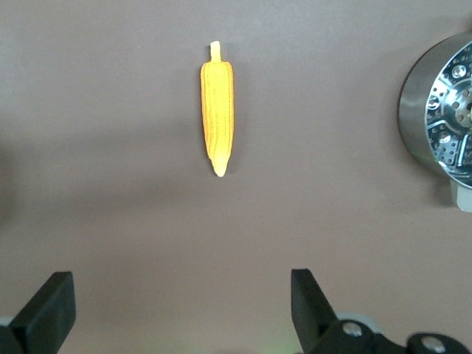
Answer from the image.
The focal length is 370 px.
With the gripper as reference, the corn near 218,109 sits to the right.
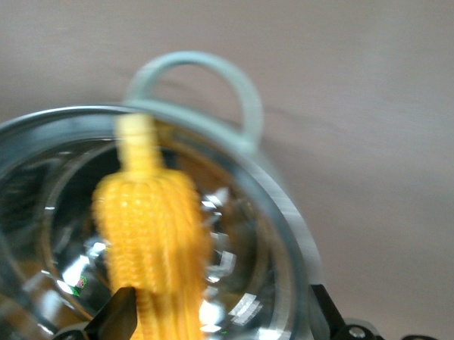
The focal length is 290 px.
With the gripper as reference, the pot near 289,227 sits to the right.
